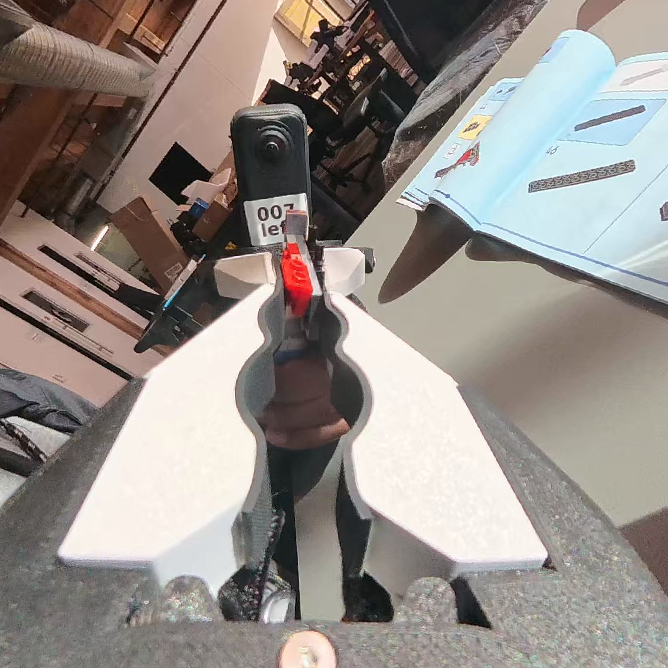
**Question:** Under 4 cm from the camera, point 165,533? (Y/N)
**Answer:** N

**Question:** Under 50 cm from the camera, point 477,25? (Y/N)
**Answer:** N

**Question:** Under 33 cm from the camera, point 249,591? (Y/N)
**Answer:** Y

